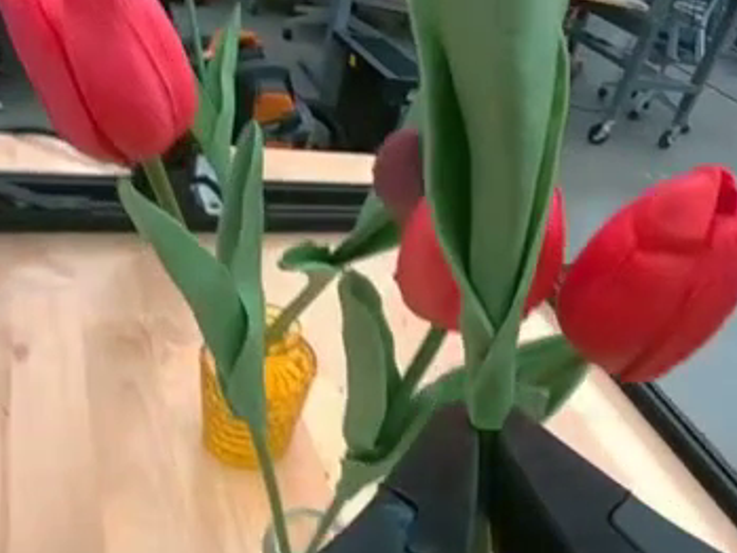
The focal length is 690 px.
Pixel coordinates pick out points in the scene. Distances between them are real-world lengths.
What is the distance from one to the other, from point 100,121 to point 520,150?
0.10 meters

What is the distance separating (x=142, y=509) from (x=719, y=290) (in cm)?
38.6

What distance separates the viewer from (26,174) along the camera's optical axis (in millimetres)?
650

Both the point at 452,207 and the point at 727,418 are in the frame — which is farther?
the point at 727,418

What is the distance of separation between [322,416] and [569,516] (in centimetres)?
45.2

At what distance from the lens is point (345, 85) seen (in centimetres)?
248.1

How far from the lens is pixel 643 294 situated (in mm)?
123

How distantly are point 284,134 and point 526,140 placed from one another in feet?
6.27

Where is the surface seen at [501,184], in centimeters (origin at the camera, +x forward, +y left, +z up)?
(8.5, -1.7, 1.1)

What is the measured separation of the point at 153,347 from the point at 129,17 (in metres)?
0.42

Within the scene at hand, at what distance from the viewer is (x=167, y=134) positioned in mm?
162

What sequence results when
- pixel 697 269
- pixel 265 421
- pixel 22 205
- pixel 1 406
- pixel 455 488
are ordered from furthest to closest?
pixel 22 205 > pixel 1 406 > pixel 265 421 > pixel 697 269 > pixel 455 488

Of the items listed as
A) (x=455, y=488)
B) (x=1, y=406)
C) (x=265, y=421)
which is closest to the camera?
(x=455, y=488)

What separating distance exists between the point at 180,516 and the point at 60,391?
13.1cm

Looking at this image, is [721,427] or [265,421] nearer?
[265,421]

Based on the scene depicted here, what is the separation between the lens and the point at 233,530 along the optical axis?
41.7 centimetres

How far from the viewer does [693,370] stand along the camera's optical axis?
2.16m

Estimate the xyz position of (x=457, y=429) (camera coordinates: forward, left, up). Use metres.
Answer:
(0.091, -0.012, -0.021)

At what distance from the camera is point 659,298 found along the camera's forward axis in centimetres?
12.1

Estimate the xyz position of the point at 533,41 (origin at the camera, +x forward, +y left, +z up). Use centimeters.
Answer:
(7.9, -1.9, 2.7)

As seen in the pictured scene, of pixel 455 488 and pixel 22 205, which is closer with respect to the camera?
pixel 455 488

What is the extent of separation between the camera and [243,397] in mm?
231

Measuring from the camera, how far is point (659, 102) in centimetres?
431.7
